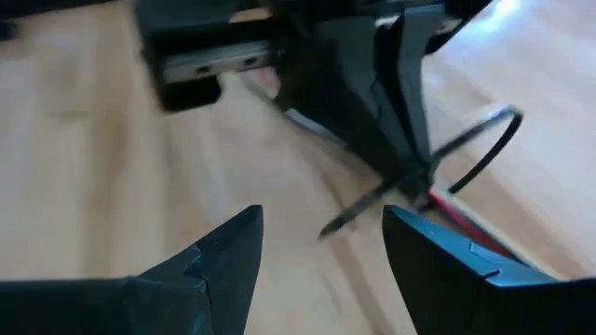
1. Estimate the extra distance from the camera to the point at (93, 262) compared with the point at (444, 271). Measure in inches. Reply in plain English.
The offset in depth of the point at (93, 262) relative to the point at (444, 271) is 3.9 in.
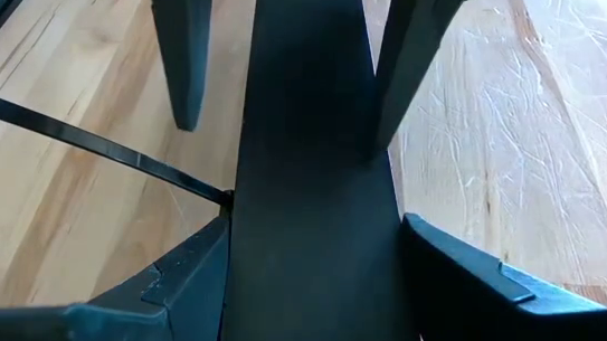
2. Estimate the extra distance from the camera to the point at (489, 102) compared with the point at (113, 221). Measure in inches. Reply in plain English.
The offset in depth of the point at (489, 102) relative to the point at (113, 221) is 1.3 in.
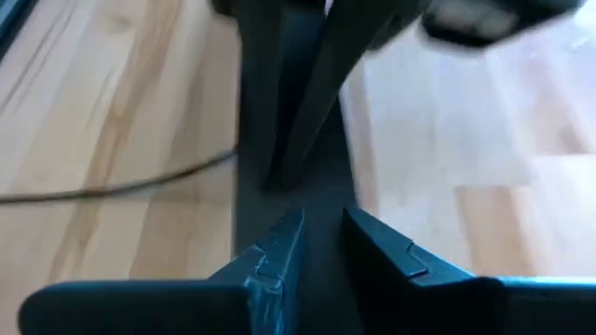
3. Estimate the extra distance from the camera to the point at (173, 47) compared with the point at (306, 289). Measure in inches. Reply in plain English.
The offset in depth of the point at (173, 47) relative to the point at (306, 289) is 5.4 in.
